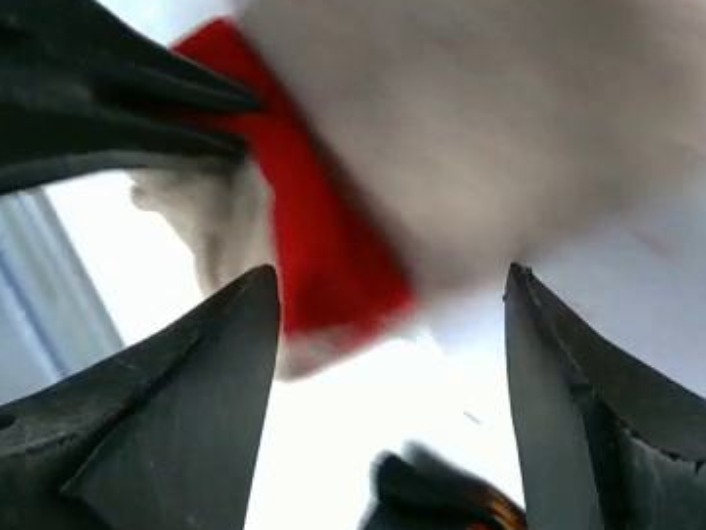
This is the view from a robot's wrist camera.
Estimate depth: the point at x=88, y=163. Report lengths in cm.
about 13.6 centimetres
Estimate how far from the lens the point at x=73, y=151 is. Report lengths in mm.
about 129 millimetres
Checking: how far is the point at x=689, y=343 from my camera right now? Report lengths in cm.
about 14.1 centimetres
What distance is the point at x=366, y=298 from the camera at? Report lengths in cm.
about 16.5 centimetres
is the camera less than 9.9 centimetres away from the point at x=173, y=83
no
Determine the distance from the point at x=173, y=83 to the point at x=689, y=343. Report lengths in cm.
about 10.9 centimetres
